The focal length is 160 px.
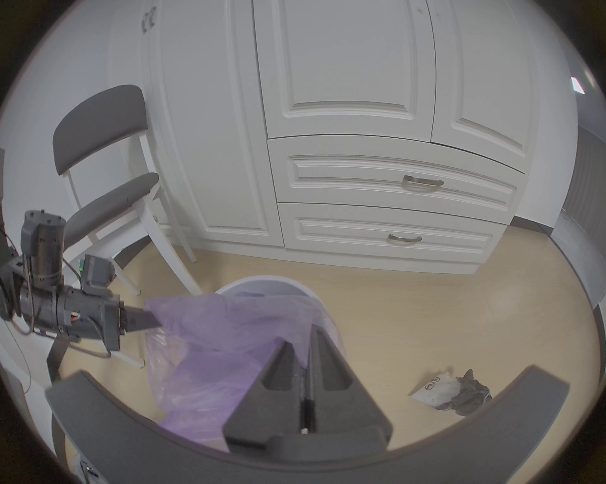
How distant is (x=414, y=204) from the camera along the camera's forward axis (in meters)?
0.38

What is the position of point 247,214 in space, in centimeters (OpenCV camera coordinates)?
(-18.9, -9.5, 53.6)

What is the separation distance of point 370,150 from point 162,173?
2.397 ft

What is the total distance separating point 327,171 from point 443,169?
0.983 feet

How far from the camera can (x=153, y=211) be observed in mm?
652

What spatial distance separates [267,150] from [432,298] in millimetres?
691

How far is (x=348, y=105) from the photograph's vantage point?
0.936ft

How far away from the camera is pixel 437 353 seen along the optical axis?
12.52 inches

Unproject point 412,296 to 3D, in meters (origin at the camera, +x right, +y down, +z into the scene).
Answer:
(0.371, 0.182, 0.476)

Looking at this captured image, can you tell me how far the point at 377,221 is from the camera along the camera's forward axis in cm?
44.8

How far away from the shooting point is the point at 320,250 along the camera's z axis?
22.37 inches

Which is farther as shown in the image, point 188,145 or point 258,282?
point 188,145

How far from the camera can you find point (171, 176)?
0.49m

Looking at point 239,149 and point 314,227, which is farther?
point 314,227

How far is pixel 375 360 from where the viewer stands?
13.54 inches

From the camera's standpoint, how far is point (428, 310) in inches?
16.71

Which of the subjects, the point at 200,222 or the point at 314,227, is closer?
the point at 314,227

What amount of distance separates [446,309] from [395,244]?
0.29 metres

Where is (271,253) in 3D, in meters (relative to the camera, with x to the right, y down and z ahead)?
(-0.127, 0.045, 0.647)

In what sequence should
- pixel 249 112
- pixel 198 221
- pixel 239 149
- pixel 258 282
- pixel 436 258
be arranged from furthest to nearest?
pixel 198 221
pixel 436 258
pixel 239 149
pixel 249 112
pixel 258 282

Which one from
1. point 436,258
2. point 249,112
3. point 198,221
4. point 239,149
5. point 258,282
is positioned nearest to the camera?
point 258,282

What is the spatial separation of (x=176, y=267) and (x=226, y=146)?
0.34 m

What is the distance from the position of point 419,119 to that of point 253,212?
0.53 m
